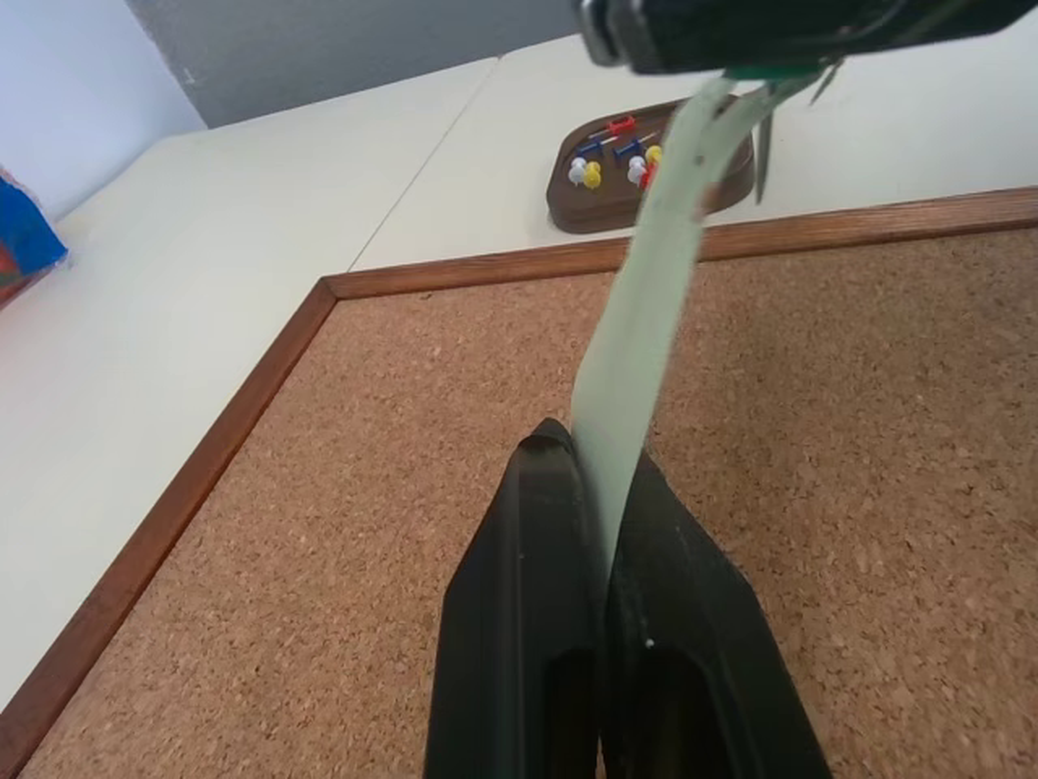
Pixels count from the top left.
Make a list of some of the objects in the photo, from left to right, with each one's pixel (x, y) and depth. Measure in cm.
1. brown wooden tray: [615, 205], 27.4 cm
2. framed cork board: [849, 408], 15.3 cm

